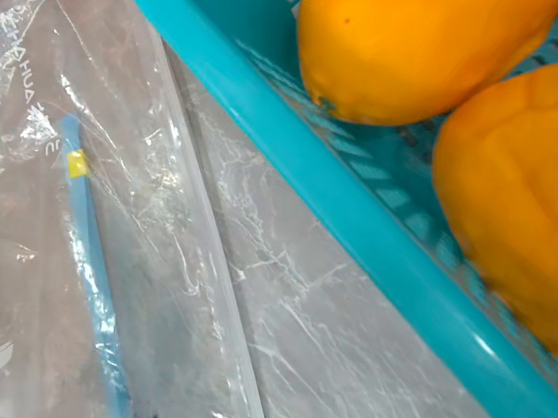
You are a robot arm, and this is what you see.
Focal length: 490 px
<question>I want to know how far the spot at pixel (198, 361) is from the camera. Report lengths in inches. Roughly is fine. Leave out the unit.</question>
<answer>9</answer>
<question>Quick one: the spot at pixel (159, 203) nearer the lens than the spot at pixel (444, 96)?</question>
<answer>No.</answer>
<question>For this image, determine the depth of the spot at pixel (232, 314). Report lengths in inches. Roughly is fine. Leave out the unit.</question>
<answer>9</answer>
<question>The spot at pixel (452, 171) is less than 3 inches from camera, true?</question>
<answer>No.</answer>
<question>Give me the direct distance from the spot at pixel (444, 96) to the spot at pixel (198, 361). Report lengths in inches. Roughly is fine. Leave out the unit.</question>
<answer>6</answer>
<question>In terms of distance from the camera, does the spot at pixel (556, 241) exceed the spot at pixel (254, 313)?</question>
<answer>No.</answer>
<question>How far are the spot at pixel (159, 203) and the spot at pixel (452, 171) from each other in inches? Roughly is fine. Leave out the unit.</question>
<answer>5</answer>
